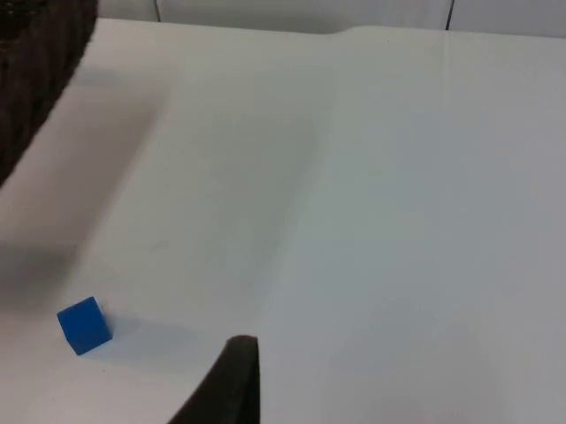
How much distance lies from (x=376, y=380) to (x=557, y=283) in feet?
0.597

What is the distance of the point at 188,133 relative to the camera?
59.3cm

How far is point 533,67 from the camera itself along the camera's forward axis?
0.660m

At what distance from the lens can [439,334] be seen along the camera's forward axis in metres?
0.427

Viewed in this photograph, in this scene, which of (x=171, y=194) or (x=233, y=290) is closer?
(x=233, y=290)

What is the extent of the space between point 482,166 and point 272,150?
21.5 centimetres

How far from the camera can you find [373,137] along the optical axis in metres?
0.583

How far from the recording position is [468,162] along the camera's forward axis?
554mm

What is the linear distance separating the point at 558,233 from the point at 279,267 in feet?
0.831

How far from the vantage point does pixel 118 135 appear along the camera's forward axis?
1.945 feet

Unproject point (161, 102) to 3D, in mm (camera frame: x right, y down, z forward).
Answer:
(-140, -146, 630)

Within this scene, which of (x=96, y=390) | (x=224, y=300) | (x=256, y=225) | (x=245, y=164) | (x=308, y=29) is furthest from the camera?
(x=308, y=29)

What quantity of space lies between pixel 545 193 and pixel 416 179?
12.2 centimetres

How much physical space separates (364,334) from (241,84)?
0.358 meters

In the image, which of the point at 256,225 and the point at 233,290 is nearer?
the point at 233,290

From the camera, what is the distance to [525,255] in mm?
475

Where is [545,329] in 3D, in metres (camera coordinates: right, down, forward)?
(0.207, 0.081, 0.428)

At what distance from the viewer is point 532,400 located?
39.1 centimetres

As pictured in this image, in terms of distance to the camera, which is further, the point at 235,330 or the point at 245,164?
the point at 245,164

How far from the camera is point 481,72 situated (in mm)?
655

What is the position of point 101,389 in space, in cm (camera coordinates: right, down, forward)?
(-13.4, 12.1, 40.4)

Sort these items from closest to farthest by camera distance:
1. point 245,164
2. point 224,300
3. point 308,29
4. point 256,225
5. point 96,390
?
point 96,390 → point 224,300 → point 256,225 → point 245,164 → point 308,29

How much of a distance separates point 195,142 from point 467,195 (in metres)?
0.285
